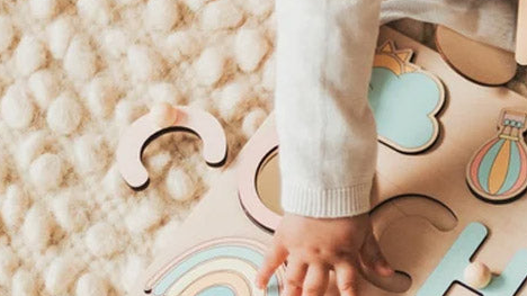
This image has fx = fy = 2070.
### Distance between the wooden cloud piece at pixel (404, 100) and the blue wooden letter at pixel (488, 294) please
A: 0.04 metres B: 0.14 metres C: 0.07 metres
B

### How far is the wooden cloud piece at pixel (404, 100) from me, looking through this camera?
A: 1.32 metres B: 0.74 metres C: 2.35 metres
A

### Estimate how far from the lens the wooden rainbow piece at pixel (224, 290) is.
A: 0.76 metres B: 0.45 metres C: 1.27 metres D: 2.14 metres
C

### What's the depth of the blue wooden letter at pixel (488, 294) in this frame?
A: 1.26 metres B: 1.90 metres
A

### Say the depth of the point at (224, 294).
A: 1.27 metres B: 0.59 metres C: 2.74 metres
A

### What's the depth of the point at (356, 239) in this frame?
A: 2.29 metres B: 1.25 metres
B

### I want to know how far the point at (173, 79) is from the camera.
A: 0.78 metres B: 1.34 metres C: 2.31 metres
B

### How far back from the lens is the point at (34, 225)?
A: 0.65 metres B: 0.33 metres C: 2.61 metres D: 1.30 metres
D

